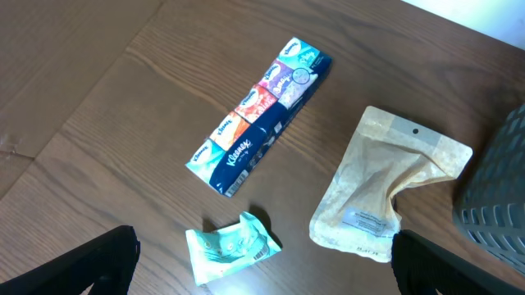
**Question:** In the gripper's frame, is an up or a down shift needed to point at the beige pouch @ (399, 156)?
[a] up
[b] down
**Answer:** [b] down

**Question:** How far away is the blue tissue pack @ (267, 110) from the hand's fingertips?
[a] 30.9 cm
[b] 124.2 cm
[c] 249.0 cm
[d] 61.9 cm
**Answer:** [a] 30.9 cm

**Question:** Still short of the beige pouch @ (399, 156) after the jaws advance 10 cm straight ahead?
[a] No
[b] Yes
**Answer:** [b] Yes

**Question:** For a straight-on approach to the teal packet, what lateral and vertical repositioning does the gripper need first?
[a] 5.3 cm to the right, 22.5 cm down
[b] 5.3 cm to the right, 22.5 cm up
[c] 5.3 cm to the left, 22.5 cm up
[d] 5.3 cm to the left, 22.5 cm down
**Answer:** [d] 5.3 cm to the left, 22.5 cm down

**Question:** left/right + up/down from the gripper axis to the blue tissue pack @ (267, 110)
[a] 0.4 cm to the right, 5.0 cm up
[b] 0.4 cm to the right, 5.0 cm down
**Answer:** [b] 0.4 cm to the right, 5.0 cm down

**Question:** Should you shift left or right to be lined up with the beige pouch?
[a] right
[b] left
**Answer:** [a] right

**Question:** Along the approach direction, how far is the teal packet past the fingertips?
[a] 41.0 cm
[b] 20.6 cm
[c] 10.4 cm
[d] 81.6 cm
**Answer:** [b] 20.6 cm

